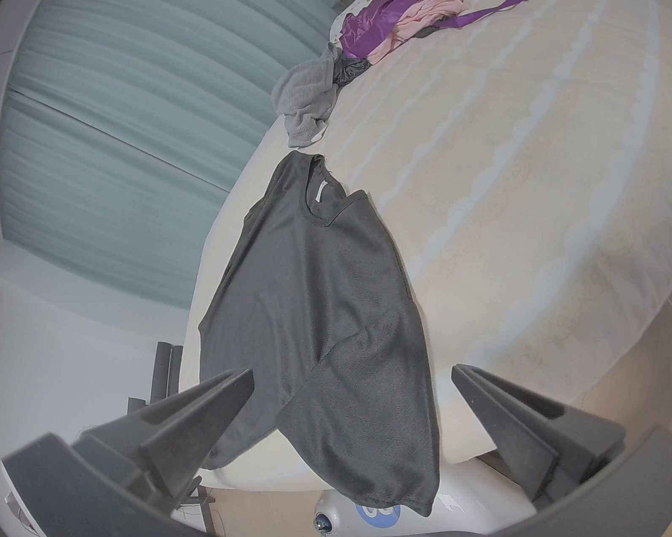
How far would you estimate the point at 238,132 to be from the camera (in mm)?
1312

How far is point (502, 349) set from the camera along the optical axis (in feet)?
0.321

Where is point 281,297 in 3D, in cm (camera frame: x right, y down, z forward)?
(-7.3, 3.9, 28.9)

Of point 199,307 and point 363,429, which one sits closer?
point 363,429

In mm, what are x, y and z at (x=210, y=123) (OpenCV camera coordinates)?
(-873, -985, 1204)

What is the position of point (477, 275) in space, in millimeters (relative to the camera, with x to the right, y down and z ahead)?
(88, 5, 120)

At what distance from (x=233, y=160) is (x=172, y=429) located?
1.778m

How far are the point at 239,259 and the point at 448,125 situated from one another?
1.502 feet

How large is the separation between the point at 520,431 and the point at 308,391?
177 millimetres

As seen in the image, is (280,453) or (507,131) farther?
(280,453)

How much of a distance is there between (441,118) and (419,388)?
0.239 m

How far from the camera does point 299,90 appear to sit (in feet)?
1.270

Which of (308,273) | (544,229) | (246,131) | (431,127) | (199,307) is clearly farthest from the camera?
(246,131)

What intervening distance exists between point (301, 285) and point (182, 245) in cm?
208.3

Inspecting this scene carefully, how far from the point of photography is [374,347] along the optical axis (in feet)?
0.507

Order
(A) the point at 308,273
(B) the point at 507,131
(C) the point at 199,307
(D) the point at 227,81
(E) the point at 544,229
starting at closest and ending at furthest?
(E) the point at 544,229
(B) the point at 507,131
(A) the point at 308,273
(C) the point at 199,307
(D) the point at 227,81

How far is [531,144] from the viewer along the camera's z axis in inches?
4.15

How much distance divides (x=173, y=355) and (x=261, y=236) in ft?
7.686

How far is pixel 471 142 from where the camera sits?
0.479ft

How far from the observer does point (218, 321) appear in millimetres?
496

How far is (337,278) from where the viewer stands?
0.710 ft

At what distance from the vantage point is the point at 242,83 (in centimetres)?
109.1

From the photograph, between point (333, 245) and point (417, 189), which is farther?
point (333, 245)
